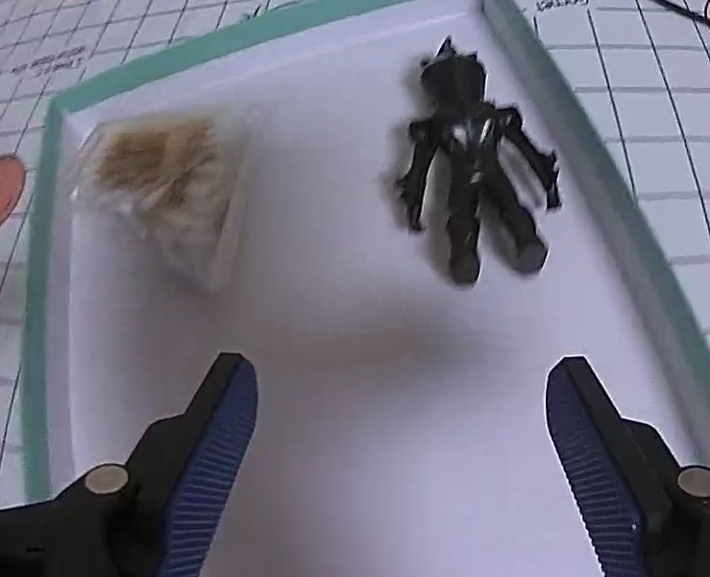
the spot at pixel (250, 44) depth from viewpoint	10.3 inches
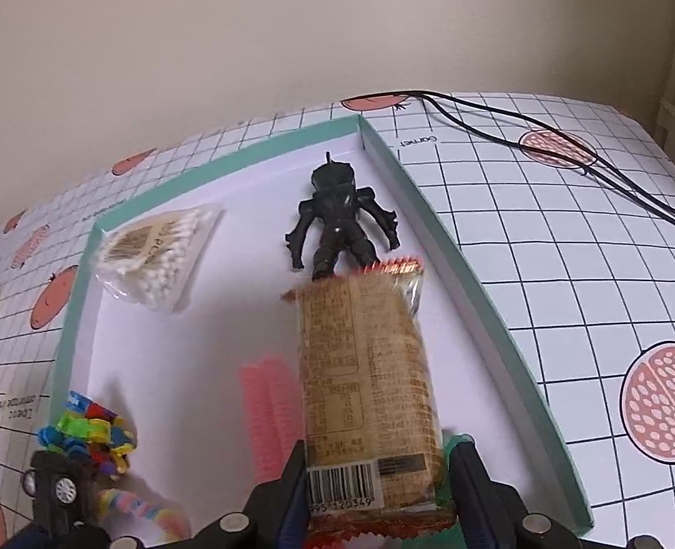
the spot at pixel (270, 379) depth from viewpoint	5.8 inches
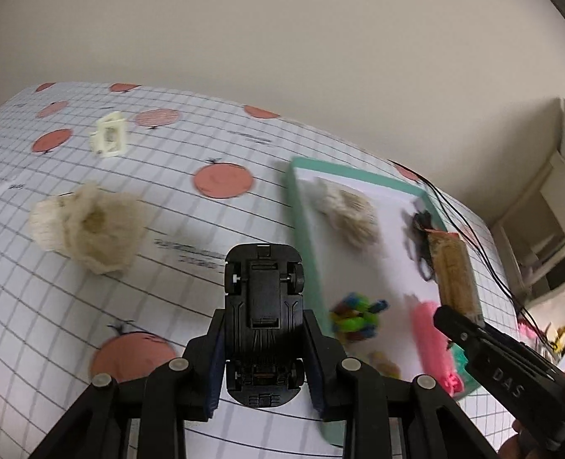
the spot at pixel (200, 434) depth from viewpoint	4.8 inches
